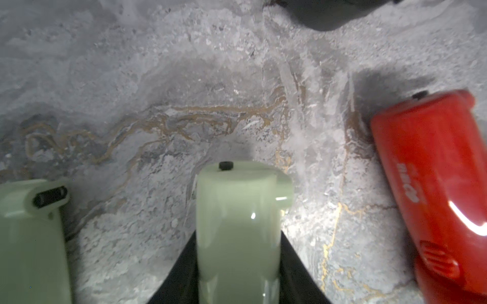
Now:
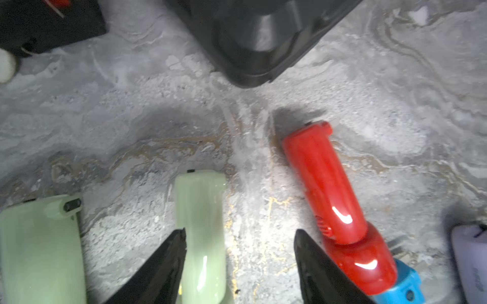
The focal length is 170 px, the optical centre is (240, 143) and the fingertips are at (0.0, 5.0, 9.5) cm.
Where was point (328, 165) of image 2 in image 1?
[469, 162]
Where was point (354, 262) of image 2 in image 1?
out of view
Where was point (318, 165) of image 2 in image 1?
[447, 161]
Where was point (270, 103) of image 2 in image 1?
[351, 62]
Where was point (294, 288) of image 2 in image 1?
out of view
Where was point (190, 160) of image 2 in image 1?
[226, 141]
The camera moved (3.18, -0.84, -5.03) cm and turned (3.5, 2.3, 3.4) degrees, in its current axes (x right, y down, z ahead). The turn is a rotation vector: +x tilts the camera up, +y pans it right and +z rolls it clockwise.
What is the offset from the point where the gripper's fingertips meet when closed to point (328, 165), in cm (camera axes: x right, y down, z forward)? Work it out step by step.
Same point in image 1: (469, 162)
Lens distortion: small
Corrected for the turn = (469, 162) rotated by (-3.5, -2.3, -3.4) degrees = (453, 158)
Parallax in x = 453 - 328 = 125 px
Pixels from centre = 453 - 240 = 213 px
Depth = (focal length * move right - pixels from centre * move ahead) / parallax = (170 * 3.18 - 213 * (-5.03)) / 125 = (540.6 - (-1071.39)) / 125 = 1611.99 / 125 = 12.9 cm
Right of the camera ~ 6.7 cm
Down from the camera ~ 1.5 cm
From the fingertips = (right, down, depth) - fingertips = (6.7, 1.5, 12.9) - (0.0, 5.0, 9.5) = (6.7, -3.5, 3.4) cm
Is that point where the fingertips would close? no
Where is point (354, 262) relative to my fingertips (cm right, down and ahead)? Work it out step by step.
Same point in image 1: out of view, so can't triangulate
Depth by eye ~ 12.4 cm
Right of the camera ~ 8.3 cm
Down from the camera ~ 8.2 cm
From the fingertips = (right, down, depth) - fingertips = (8.3, 8.2, 12.4) - (0.0, 5.0, 9.5) = (8.3, 3.2, 2.9) cm
Is that point where the fingertips would close? no
